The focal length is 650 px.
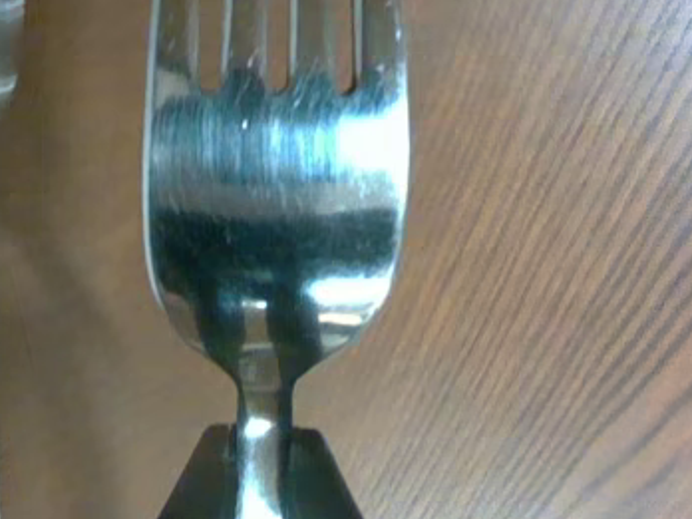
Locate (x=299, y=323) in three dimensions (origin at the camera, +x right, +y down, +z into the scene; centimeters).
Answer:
(-0.6, 0.8, 8.3)

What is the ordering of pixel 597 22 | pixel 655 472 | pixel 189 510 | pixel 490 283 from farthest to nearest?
1. pixel 655 472
2. pixel 490 283
3. pixel 597 22
4. pixel 189 510

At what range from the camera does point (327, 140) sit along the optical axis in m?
0.076

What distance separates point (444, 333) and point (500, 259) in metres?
0.021

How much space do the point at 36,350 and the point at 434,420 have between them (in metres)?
0.095

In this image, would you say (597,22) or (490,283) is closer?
(597,22)

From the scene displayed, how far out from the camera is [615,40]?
12.6 centimetres

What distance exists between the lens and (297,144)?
7.5 centimetres

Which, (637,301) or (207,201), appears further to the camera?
(637,301)

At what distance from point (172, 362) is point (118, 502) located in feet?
0.151

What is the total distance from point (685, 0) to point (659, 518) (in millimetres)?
122

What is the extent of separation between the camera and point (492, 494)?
0.552 feet

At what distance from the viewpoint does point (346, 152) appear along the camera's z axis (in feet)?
0.254

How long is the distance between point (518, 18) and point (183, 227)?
0.081 meters

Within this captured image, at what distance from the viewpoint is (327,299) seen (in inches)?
3.27

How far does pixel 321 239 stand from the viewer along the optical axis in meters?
0.079

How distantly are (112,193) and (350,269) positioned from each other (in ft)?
0.234

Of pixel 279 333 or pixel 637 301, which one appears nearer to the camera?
pixel 279 333

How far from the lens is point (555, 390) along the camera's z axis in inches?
6.17

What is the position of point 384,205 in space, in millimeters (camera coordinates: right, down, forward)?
(4, -7, 81)

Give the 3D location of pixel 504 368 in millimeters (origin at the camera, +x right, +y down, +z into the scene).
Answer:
(35, 24, 154)

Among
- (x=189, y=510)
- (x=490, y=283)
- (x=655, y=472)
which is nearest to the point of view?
(x=189, y=510)

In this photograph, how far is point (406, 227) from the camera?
138 millimetres
